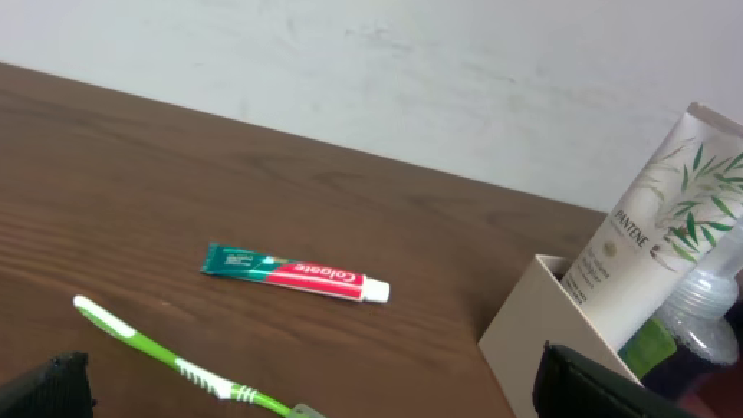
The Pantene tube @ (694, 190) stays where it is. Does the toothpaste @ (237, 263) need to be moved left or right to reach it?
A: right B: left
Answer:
A
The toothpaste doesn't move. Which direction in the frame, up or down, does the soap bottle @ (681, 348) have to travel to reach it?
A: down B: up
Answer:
B
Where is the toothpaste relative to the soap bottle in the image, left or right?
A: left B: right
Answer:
A
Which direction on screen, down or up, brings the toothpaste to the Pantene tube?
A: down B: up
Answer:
B
